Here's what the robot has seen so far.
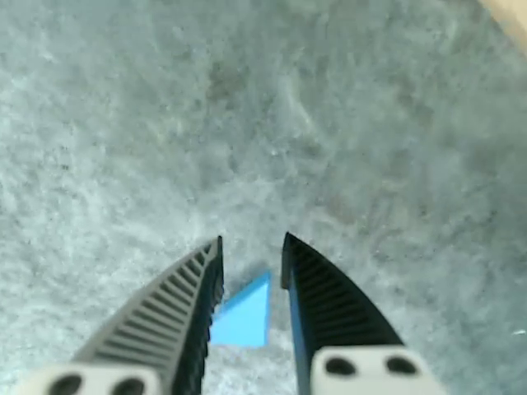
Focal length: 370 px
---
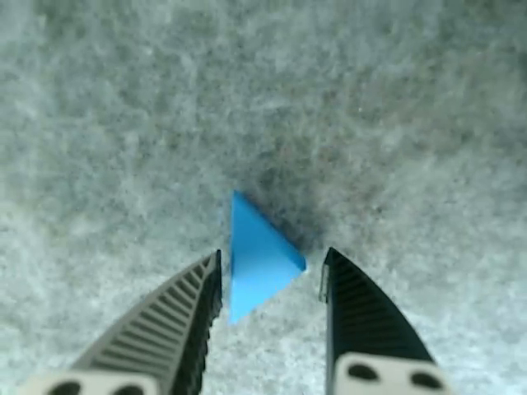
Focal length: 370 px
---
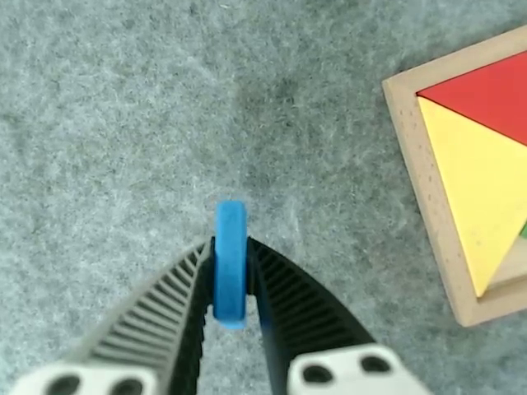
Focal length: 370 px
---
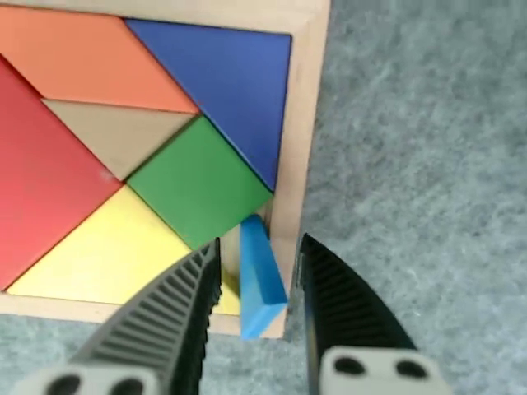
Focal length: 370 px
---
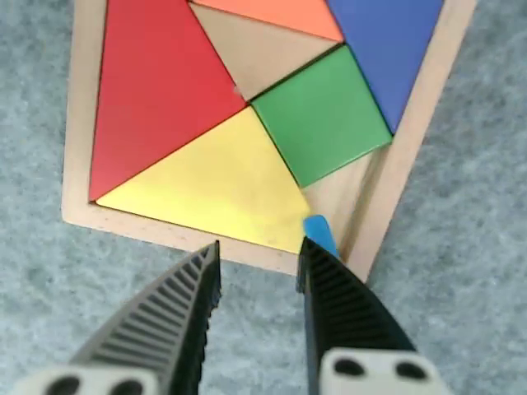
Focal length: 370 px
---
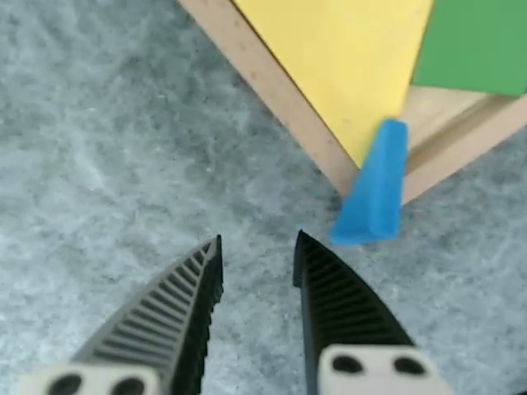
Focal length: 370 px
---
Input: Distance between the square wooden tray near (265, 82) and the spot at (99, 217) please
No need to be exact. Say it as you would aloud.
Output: three inches
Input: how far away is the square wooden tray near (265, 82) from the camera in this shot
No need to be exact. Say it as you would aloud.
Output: four inches
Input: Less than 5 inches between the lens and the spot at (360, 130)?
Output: yes
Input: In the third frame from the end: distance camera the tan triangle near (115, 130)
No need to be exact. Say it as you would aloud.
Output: four inches
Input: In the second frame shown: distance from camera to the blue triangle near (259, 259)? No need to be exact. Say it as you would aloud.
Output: five inches
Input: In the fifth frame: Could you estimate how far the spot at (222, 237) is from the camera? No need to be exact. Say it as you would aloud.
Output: six inches
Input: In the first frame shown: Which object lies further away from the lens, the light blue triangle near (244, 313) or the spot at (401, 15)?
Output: the light blue triangle near (244, 313)
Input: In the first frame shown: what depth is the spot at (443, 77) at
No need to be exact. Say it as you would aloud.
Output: five inches
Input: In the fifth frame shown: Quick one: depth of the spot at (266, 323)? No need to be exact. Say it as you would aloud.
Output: six inches
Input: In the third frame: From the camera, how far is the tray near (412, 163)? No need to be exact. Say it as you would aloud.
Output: six inches
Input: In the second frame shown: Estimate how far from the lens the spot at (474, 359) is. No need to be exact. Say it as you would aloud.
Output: six inches
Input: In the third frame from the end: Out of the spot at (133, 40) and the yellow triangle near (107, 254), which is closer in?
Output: the spot at (133, 40)
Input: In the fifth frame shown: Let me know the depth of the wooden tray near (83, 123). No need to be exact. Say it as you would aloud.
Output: five inches
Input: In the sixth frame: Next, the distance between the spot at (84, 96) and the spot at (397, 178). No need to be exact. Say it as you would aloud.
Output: four inches
